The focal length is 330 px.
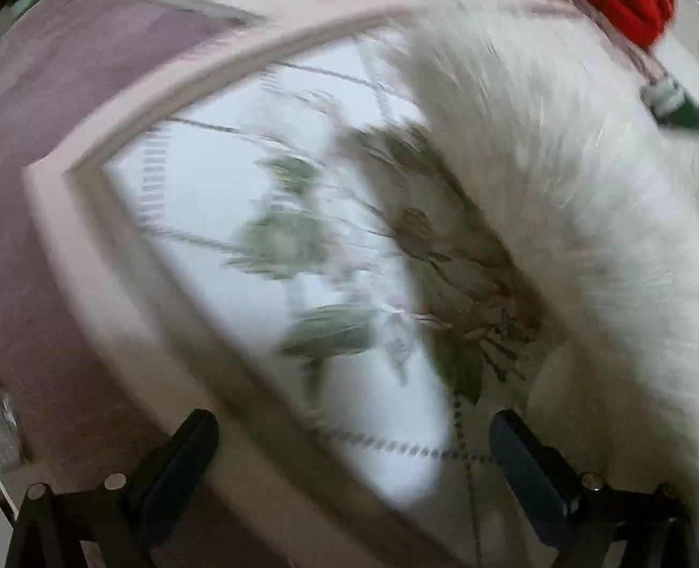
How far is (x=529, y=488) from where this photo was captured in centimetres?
6.8

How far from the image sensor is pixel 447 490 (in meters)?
0.098

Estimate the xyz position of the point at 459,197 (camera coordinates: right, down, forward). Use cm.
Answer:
(4.8, -3.8, 13.4)

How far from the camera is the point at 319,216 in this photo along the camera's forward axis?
0.382 feet

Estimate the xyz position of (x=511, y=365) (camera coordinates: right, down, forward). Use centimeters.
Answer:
(6.5, 3.1, 11.6)

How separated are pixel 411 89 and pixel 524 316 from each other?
0.124 metres

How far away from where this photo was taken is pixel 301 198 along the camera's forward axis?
11.8 centimetres

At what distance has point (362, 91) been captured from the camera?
0.464ft

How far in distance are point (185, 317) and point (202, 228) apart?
0.032 m

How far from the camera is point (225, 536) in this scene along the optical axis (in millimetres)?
79

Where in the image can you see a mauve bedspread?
(8, 260)

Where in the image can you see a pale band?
(100, 295)

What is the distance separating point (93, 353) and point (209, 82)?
0.132 m

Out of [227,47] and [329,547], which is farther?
[227,47]

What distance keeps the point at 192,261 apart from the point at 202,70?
110 millimetres

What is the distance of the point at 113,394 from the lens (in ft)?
0.276

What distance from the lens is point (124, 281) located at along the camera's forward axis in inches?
3.76
